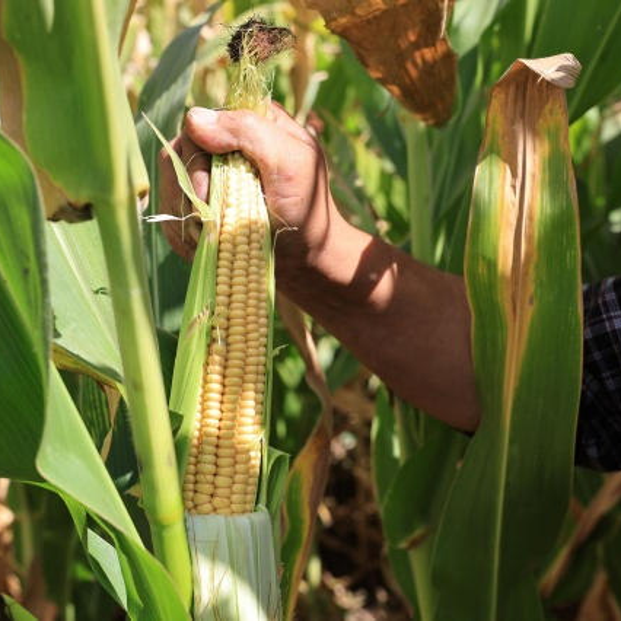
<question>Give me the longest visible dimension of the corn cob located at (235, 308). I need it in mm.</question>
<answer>It comes to about 270 mm.</answer>
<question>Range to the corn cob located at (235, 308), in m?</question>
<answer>Approximately 0.900 m.</answer>
